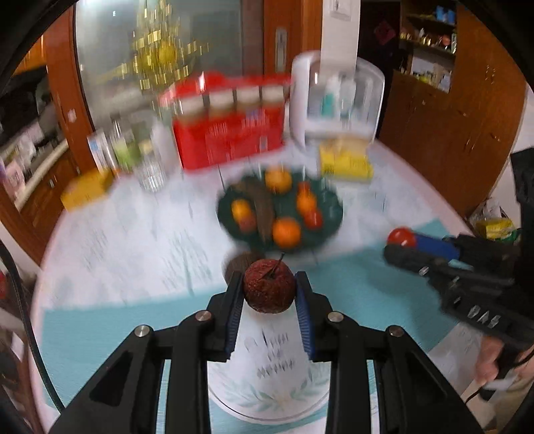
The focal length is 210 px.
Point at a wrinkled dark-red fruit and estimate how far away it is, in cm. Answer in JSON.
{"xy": [268, 290], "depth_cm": 10.5}
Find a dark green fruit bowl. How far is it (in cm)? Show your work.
Location: (329, 213)
Endpoints: (216, 206), (343, 213)
Size in the image = √((343 - 216)² + (213 - 206)²) = 127 px
Real size ≈ 23.9 cm
Distance from the camera = focal length × real size / size in the image = 210 × 23.9 / 127 = 39.5 cm
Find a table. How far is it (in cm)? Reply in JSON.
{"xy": [133, 240], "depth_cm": 35.4}
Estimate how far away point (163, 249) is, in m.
0.344
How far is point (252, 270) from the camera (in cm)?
11.4
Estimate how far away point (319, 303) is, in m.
0.087
